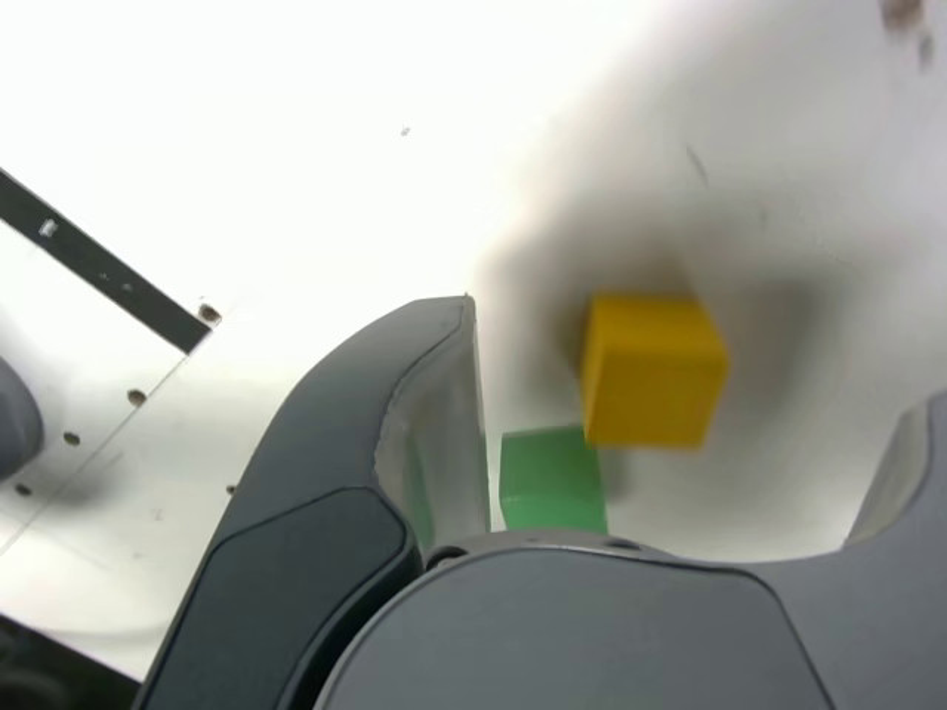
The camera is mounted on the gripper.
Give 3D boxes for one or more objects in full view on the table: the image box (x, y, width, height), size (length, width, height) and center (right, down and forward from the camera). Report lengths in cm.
yellow cube: [582, 294, 146, 154]; [4.2, 3.9, 4.1]; [6.0, 0.4, 20.8] cm

